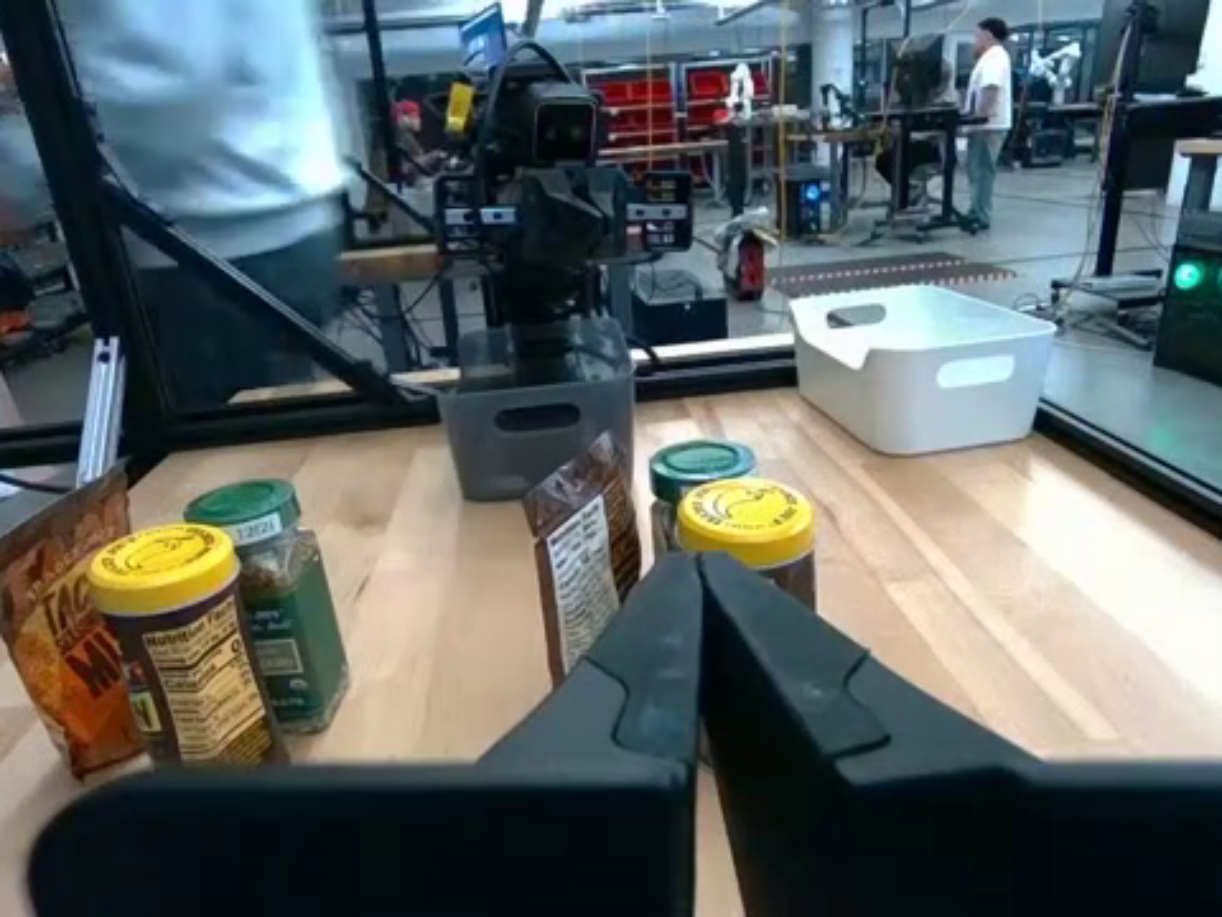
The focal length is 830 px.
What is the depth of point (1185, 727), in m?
0.32
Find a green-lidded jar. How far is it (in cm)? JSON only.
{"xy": [253, 508], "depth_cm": 33.3}
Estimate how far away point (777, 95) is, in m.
4.73
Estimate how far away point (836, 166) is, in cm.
528.9
